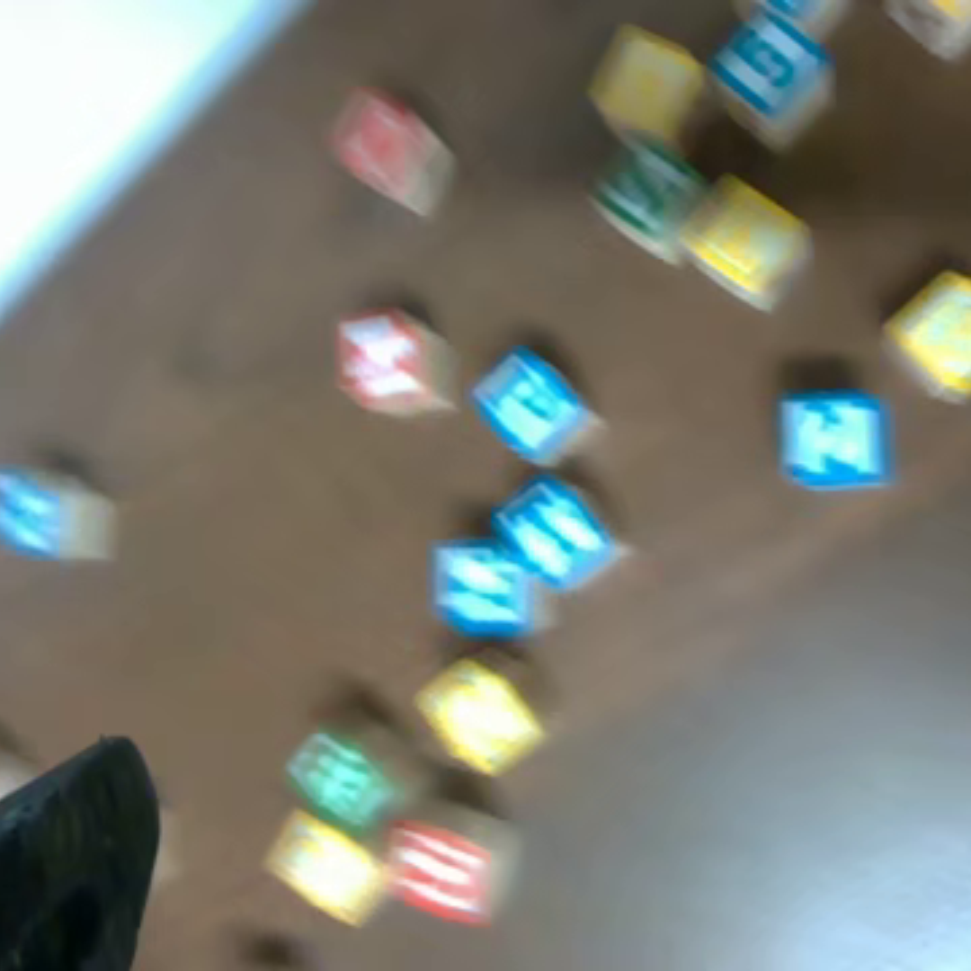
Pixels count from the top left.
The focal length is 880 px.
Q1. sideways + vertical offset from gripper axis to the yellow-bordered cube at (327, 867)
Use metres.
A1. You'd move 0.096m left and 0.210m down.

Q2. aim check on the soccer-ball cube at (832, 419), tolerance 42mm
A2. No

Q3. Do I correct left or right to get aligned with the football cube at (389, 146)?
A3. Left, that's it.

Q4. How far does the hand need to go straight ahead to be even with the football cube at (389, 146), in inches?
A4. I'd say 12.2in.

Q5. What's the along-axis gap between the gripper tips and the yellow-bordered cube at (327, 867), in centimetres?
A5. Roughly 17.7cm ahead of the tips.

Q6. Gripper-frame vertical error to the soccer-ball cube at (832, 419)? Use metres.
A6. You'd move 0.035m down.

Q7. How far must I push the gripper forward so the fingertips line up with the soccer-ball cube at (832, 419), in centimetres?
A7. Approx. 21.3cm.

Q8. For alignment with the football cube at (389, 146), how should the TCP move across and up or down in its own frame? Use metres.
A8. Shift 0.076m left and 0.047m up.

